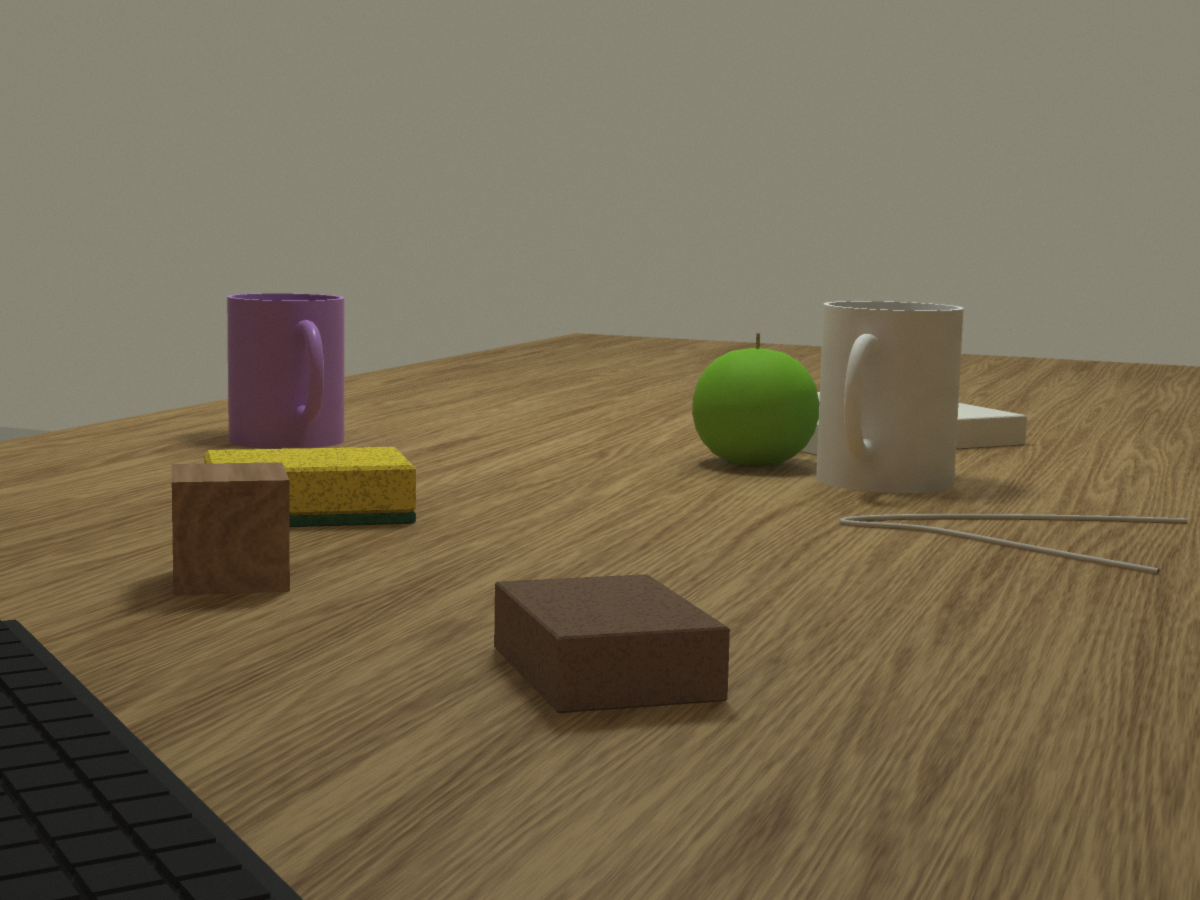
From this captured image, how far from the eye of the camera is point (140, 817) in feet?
1.44

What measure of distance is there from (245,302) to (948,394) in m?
0.46

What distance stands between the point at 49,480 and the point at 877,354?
1.624 feet

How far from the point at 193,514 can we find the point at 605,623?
0.23m

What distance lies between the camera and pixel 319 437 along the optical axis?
3.836 feet

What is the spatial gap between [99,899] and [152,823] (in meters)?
0.05

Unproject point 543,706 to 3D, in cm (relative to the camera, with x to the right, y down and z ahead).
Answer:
(-1.9, 8.8, 59.7)

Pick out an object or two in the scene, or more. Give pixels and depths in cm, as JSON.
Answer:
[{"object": "sponge", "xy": [339, 483], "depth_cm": 89.9}, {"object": "box", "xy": [610, 643], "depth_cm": 59.0}]

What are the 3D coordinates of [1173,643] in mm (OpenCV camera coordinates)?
(232, 78, 701)

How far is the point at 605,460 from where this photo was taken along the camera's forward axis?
3.745 ft

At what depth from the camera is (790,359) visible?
3.656 feet

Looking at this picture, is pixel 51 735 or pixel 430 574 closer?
pixel 51 735

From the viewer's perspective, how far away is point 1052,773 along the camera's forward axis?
0.54 metres

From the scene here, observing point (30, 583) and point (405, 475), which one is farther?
point (405, 475)

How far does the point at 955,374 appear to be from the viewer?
3.447 feet

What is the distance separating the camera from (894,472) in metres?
1.04

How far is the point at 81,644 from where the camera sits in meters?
0.66

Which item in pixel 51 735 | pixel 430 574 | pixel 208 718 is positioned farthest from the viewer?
pixel 430 574
